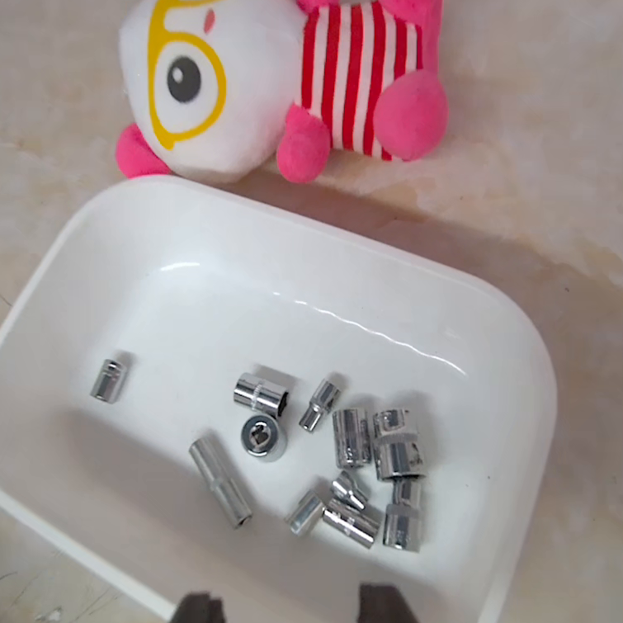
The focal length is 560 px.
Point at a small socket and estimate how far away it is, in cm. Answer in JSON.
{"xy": [325, 396], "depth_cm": 28.7}
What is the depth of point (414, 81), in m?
0.276
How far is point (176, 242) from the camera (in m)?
0.325
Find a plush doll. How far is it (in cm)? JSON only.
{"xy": [259, 73], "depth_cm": 30.1}
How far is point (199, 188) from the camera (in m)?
0.281
